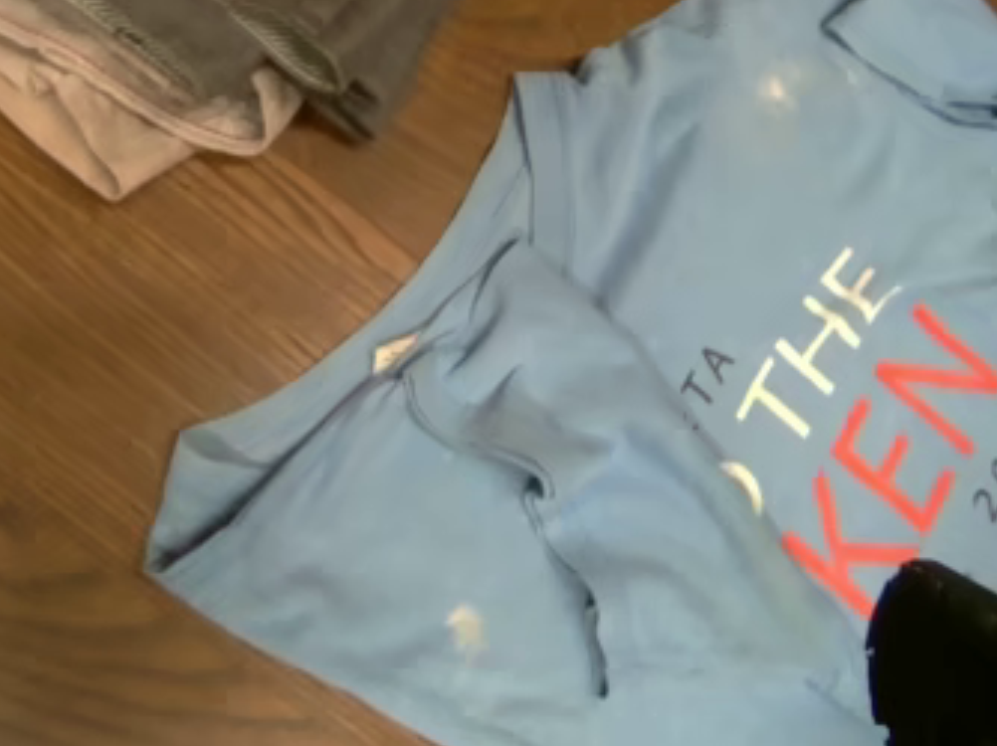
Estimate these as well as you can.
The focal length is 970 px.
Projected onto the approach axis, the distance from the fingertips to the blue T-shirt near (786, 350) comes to 28.5 cm.
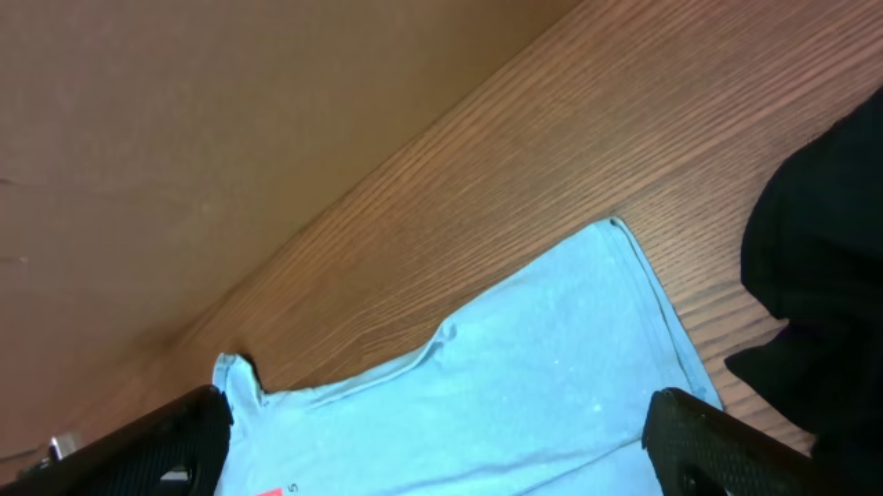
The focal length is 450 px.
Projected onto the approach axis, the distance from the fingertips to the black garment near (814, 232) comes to 17.7 cm.
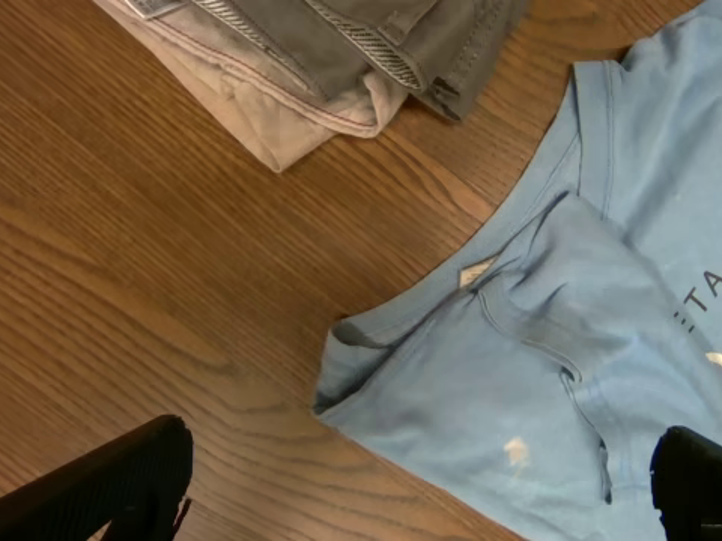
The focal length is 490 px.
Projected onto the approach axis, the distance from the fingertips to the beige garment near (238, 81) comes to 19.8 cm.
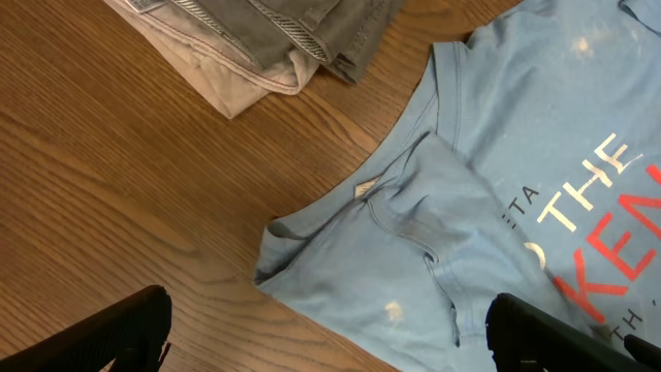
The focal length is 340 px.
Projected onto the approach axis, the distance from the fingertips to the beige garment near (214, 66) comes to 19.1 cm.
